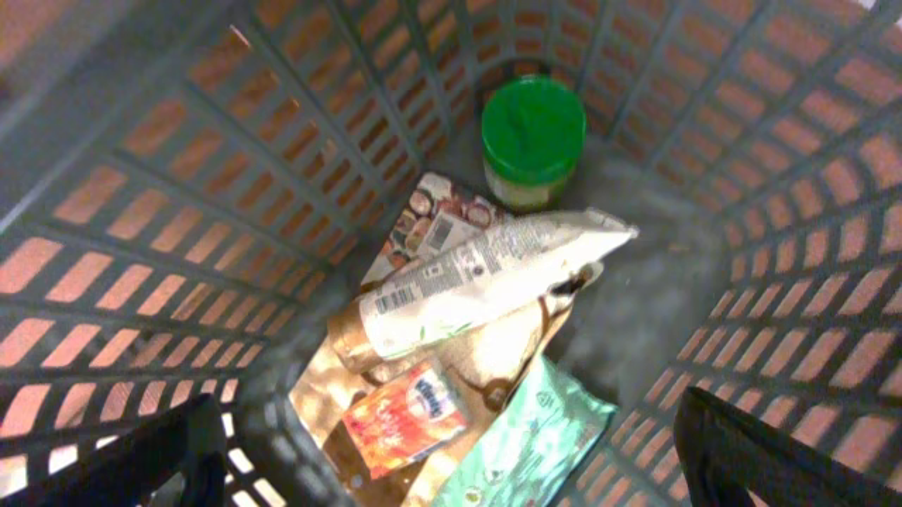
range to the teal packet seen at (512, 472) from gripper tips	20.8cm
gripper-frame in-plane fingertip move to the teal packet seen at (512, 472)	3.7cm right, then 16.7cm down
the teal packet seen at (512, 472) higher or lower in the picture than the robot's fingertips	lower
